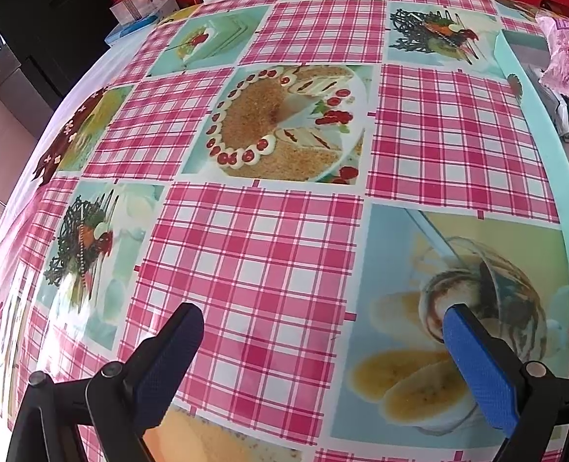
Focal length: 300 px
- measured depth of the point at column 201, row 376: 13.5 cm.
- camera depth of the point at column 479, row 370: 7.2 cm.
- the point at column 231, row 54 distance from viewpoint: 25.2 cm.
